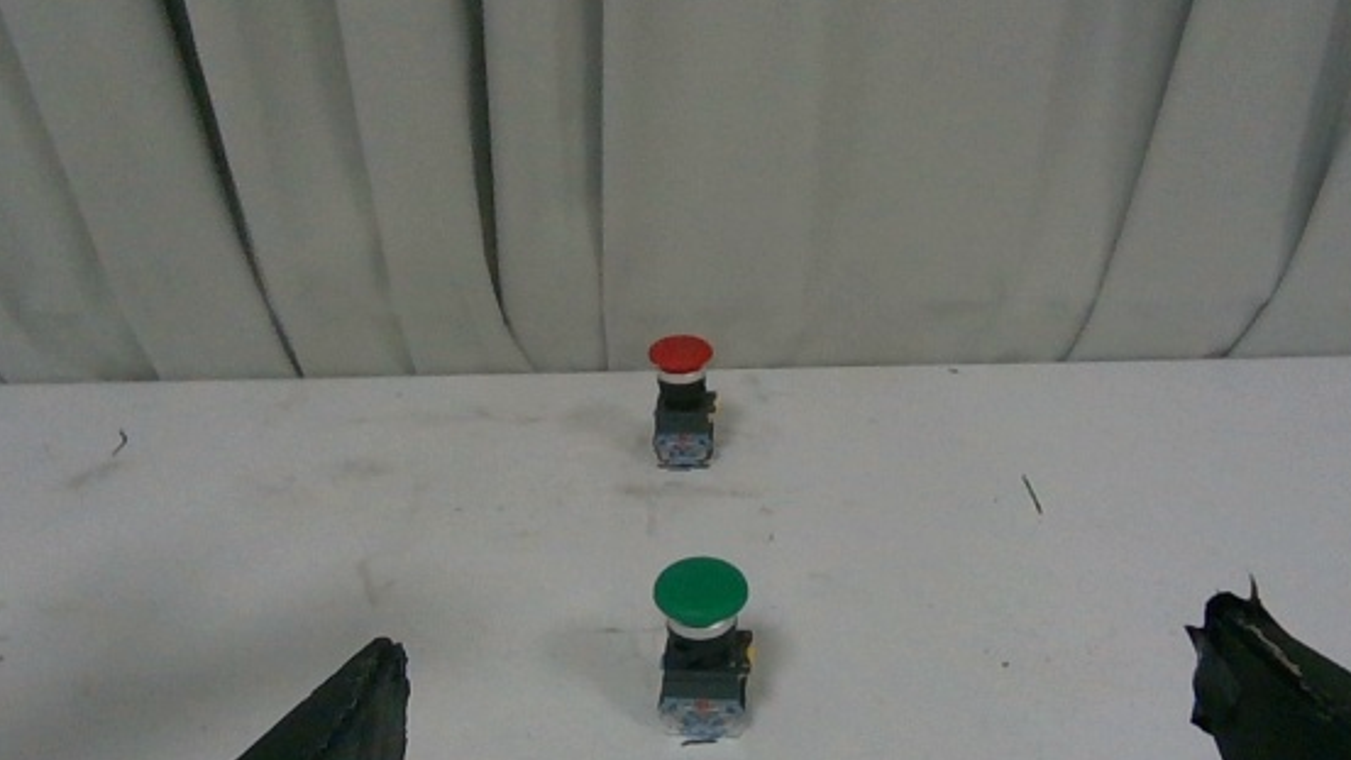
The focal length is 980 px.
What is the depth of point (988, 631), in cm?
47.6
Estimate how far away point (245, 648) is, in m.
0.487
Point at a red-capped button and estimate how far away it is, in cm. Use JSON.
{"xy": [675, 353], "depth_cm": 58.1}
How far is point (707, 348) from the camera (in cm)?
58.6
